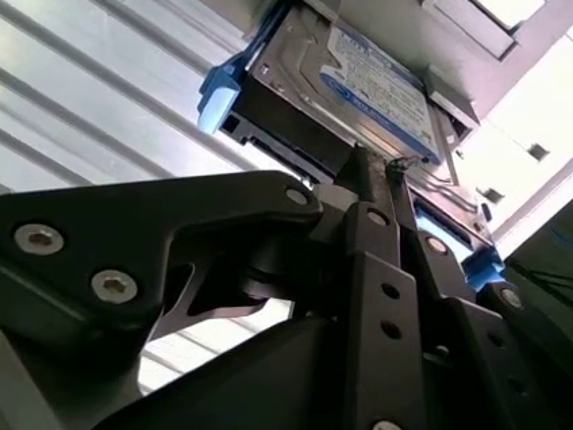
How far does point (39,25) lie from the point of view of this shot?
319 millimeters
Is point (325,10) at a shallower depth than point (87,217)? Yes or no?
no
What's the spatial distance between point (87,217) and point (153,406)?
33 millimeters
I'd like the distance from the camera to point (153,406).
65 millimeters
